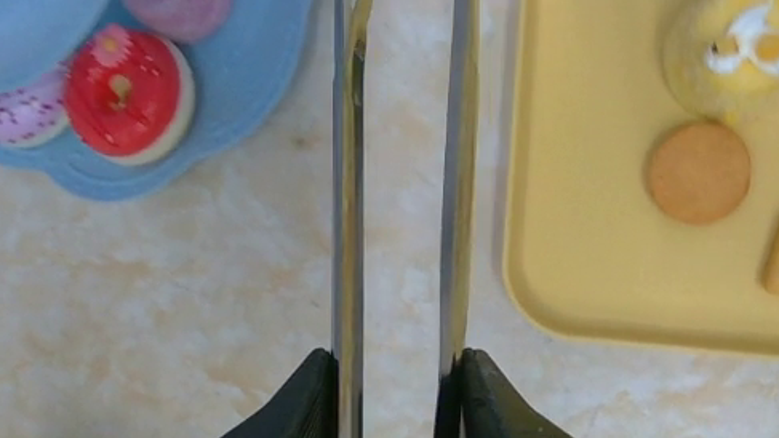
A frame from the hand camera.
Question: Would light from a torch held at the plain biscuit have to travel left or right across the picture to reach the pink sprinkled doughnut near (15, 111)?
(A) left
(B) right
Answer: (A) left

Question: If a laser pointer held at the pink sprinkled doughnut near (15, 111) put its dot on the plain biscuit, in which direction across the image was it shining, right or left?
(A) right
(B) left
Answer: (A) right

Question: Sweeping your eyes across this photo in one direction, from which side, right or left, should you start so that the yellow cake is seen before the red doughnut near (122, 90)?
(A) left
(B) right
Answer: (B) right

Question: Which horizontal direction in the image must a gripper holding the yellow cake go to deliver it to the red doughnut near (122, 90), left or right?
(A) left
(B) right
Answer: (A) left

